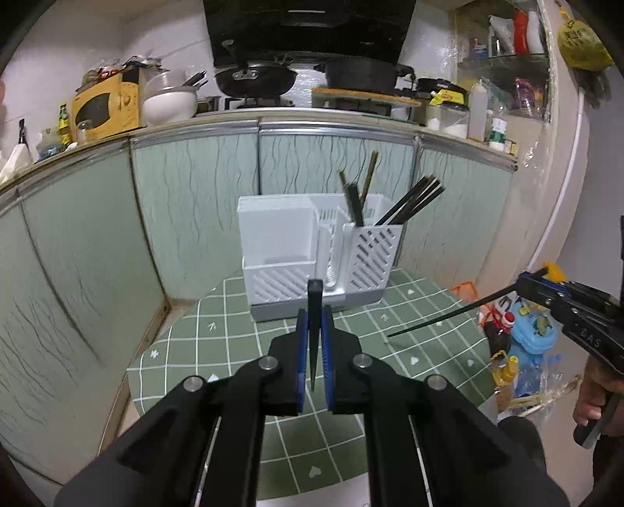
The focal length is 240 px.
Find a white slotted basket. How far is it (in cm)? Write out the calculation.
Pixel: (351, 257)
Edge pixels: (243, 250), (396, 250)
Span in pixels = 396 − 243 = 153 px
Real span ≈ 23.5 cm
Distance from the camera = focal length × real span ÷ span in pixels = 240 × 23.5 ÷ 153 = 36.9 cm
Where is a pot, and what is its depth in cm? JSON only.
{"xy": [345, 73], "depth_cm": 67.3}
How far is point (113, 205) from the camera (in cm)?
53.5
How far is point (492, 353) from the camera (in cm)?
55.5
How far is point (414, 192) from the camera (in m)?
0.303
